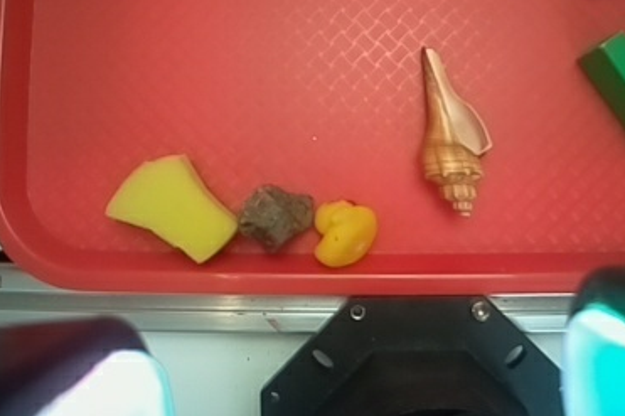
Operator: If the arm on the image's left takes whichever of the two is further left, which does it take, the small yellow toy at pixel [346, 233] or the yellow sponge at pixel [172, 206]?
Robot: the yellow sponge
Operator: If a tracker's offset is estimated x minus true x (rightward positive), and it put the estimate on the yellow sponge at pixel [172, 206] when the truth was the brown rock at pixel [273, 216], is the offset positive or negative?
Robot: negative
Operator: The gripper is over the seashell at pixel [452, 138] and must go to the brown rock at pixel [273, 216]. Which way across the image should it move, right or left?
Robot: left
Operator: To widen the gap between the small yellow toy at pixel [346, 233] and the seashell at pixel [452, 138] by moving only the seashell at pixel [452, 138], should it be shoved right or left in the image?
Robot: right
